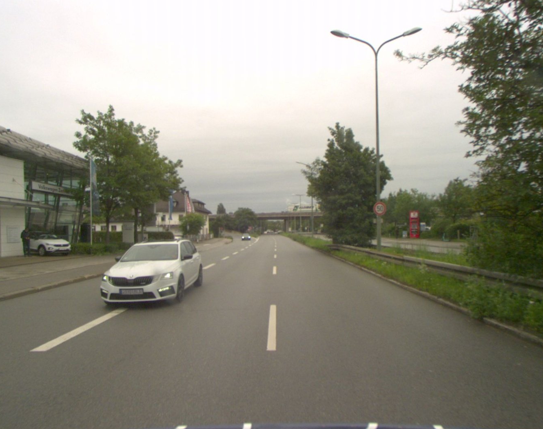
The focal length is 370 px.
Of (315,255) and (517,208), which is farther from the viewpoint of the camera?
(315,255)

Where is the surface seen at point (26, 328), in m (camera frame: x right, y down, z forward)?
(-4.78, 2.21, 6.82)

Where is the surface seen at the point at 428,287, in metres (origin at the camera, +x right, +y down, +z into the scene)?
(3.51, 1.66, 8.49)

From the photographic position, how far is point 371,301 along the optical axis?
28.2ft

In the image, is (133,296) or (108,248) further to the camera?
(108,248)

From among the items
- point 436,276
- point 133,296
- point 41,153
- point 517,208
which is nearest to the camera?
point 517,208

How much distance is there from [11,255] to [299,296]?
2057 cm

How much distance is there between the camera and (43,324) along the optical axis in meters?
7.07

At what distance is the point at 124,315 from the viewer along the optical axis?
775cm

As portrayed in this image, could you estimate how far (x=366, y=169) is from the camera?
22.8 metres

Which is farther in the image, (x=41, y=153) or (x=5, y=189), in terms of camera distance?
(x=41, y=153)

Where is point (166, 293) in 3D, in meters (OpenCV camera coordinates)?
(-2.26, 1.71, 7.73)

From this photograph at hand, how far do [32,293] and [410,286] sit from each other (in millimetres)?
10882

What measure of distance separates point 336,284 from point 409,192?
57.4 meters

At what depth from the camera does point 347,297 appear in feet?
30.0

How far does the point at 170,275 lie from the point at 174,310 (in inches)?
31.3

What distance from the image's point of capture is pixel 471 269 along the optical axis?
24.6 feet

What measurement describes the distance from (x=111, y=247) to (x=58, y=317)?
21.4m

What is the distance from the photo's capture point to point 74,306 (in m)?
8.94

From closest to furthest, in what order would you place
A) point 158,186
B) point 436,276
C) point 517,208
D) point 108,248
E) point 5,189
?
point 517,208
point 436,276
point 5,189
point 108,248
point 158,186

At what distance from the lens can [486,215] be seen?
718 cm

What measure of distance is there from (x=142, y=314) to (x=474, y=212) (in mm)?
6917

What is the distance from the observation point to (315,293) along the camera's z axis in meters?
9.82
